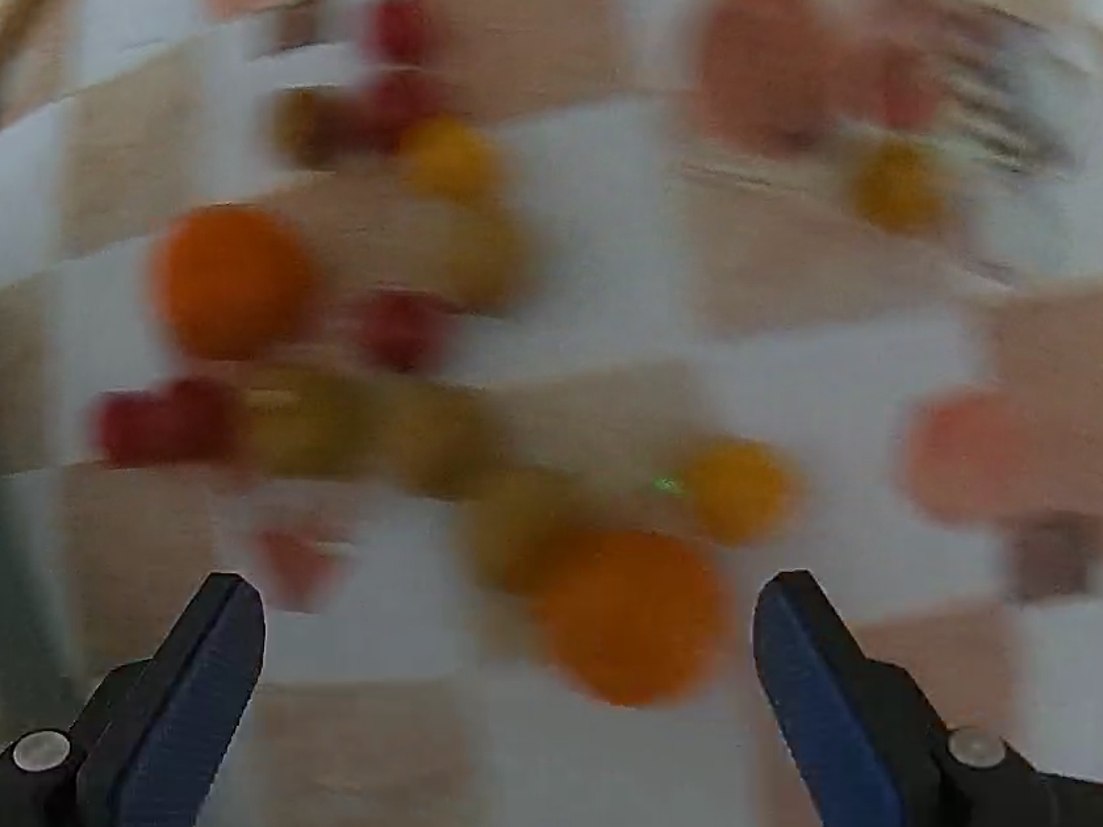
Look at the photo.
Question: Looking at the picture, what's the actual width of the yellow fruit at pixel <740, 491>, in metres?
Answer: 0.021

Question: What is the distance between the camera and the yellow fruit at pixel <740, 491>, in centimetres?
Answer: 15.5

